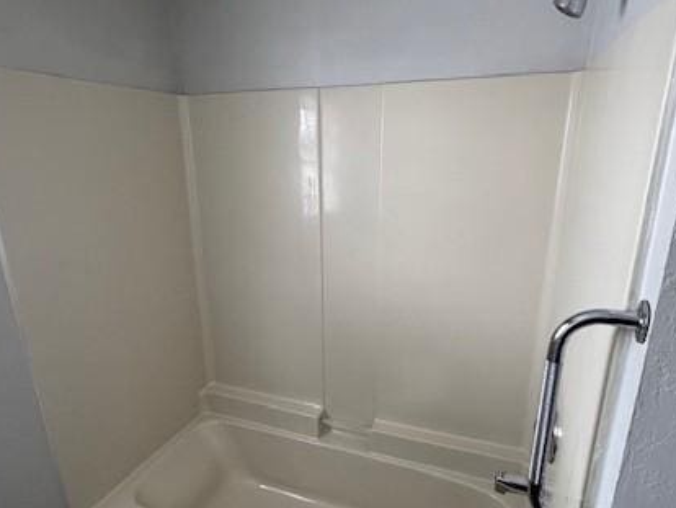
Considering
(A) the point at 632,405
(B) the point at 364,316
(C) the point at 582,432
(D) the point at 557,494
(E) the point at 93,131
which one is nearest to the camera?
(A) the point at 632,405

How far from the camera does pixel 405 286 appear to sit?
1574 millimetres

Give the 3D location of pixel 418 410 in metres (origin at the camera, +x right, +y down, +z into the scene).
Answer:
(0.34, 0.67, 1.65)

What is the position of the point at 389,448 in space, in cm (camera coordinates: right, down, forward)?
(22, 85, 168)

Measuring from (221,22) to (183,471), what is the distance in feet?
6.21

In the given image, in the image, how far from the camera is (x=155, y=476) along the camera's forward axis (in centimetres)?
161

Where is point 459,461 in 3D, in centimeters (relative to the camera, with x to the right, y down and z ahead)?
(50, 85, 157)

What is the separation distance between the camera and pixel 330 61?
153cm

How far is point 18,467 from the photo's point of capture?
1.20 meters

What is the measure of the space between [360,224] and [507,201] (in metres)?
0.55

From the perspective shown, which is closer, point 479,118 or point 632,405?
point 632,405

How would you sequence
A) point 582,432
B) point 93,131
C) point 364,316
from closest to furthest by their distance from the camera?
point 582,432, point 93,131, point 364,316

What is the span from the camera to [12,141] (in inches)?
44.7

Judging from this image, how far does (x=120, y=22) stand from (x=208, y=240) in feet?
2.86

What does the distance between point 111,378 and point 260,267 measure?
71 cm

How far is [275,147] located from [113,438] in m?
1.29

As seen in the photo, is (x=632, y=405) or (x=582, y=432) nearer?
(x=632, y=405)

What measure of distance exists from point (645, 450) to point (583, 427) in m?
0.19

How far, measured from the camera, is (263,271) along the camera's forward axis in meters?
1.80

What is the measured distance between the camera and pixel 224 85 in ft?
5.59

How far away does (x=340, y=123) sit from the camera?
1.55m

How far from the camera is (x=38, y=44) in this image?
121cm

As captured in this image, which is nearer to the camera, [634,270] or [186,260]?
[634,270]
